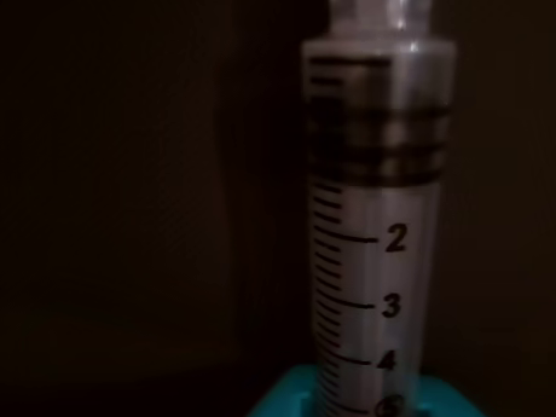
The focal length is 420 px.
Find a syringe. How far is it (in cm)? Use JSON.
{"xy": [376, 75], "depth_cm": 7.0}
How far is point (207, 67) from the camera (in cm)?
9.3
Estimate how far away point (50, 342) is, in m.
0.12
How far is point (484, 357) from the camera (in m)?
0.13
